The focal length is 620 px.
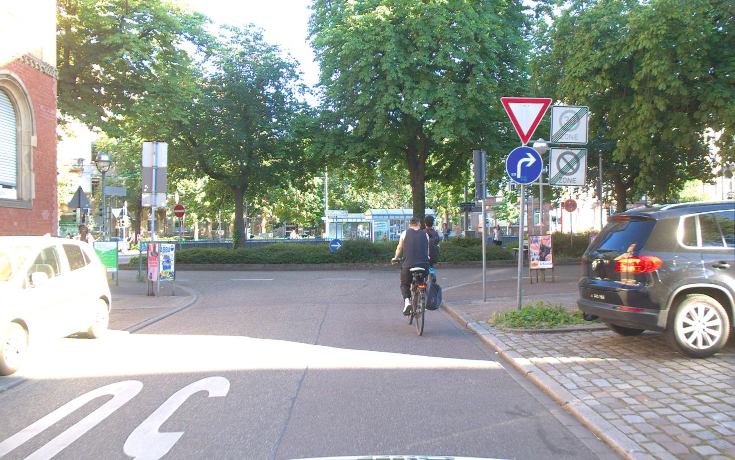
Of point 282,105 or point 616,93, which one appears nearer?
point 616,93

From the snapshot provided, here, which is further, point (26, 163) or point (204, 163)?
point (204, 163)

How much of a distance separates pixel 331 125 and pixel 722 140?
1413 cm

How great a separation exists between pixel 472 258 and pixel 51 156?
17.0 m

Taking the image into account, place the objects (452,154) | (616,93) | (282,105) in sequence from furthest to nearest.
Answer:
1. (452,154)
2. (282,105)
3. (616,93)

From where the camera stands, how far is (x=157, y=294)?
15.5 metres

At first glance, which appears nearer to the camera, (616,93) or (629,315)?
(629,315)

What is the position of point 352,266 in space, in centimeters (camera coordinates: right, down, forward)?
(-89, 163, 2617)

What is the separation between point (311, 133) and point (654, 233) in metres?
20.3

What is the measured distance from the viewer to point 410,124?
2689 centimetres

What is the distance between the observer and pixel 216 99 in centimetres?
2744

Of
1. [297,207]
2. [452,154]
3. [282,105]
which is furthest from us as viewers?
[297,207]

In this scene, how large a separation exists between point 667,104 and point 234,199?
22565mm

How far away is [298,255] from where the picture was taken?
2712cm

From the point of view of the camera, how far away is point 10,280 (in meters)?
7.15

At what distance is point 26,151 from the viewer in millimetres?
14174

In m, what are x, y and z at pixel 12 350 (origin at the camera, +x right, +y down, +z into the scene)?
(-4.03, 1.32, 6.90)

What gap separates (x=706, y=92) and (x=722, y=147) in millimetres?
1589

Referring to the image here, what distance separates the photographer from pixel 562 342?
804cm

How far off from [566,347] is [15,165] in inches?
493

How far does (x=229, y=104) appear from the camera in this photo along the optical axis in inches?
1049

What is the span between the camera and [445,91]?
76.8 feet

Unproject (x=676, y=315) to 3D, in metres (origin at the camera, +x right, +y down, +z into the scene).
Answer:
(3.36, 0.94, 6.86)
